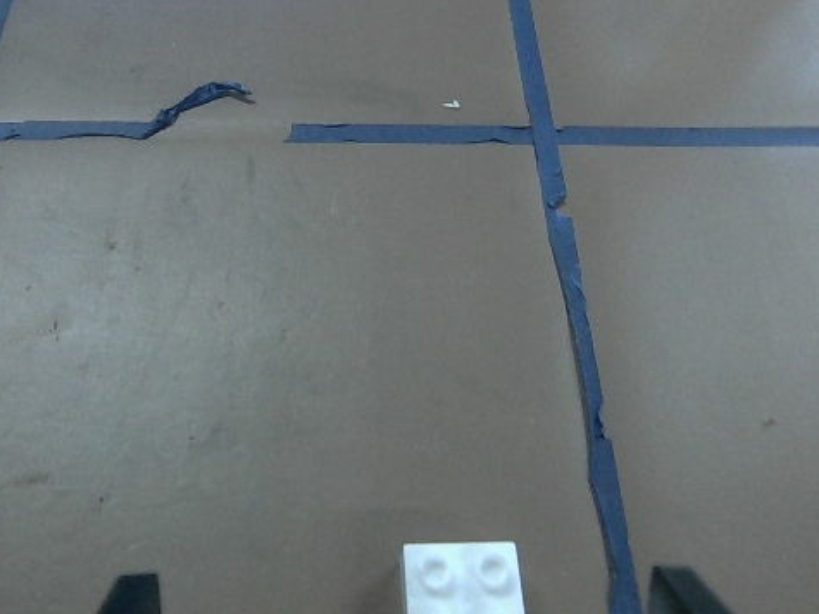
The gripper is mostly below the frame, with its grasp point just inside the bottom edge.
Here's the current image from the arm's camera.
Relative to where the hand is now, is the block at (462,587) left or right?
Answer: right
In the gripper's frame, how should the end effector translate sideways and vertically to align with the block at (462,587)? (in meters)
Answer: right by 0.021 / down by 0.026
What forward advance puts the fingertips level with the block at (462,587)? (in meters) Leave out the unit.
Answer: 0.055
